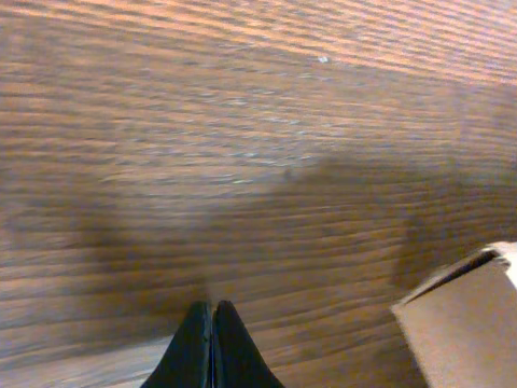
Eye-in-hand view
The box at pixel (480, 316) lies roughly 0.075m from the fingertips.
